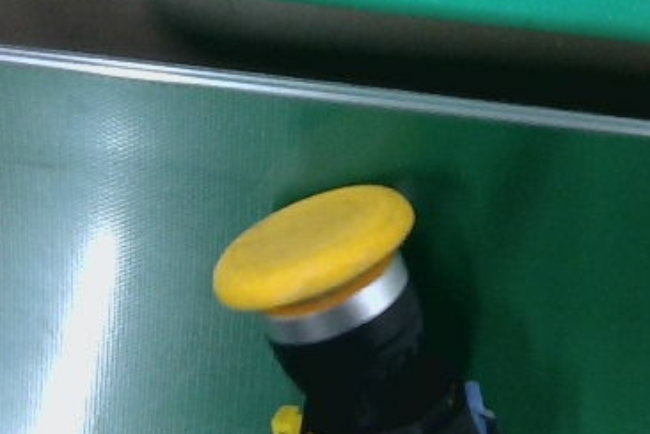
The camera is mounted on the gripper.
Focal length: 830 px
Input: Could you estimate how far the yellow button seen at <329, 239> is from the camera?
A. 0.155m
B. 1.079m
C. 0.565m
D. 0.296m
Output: A.
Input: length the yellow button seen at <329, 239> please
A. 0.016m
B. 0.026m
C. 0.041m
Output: C.
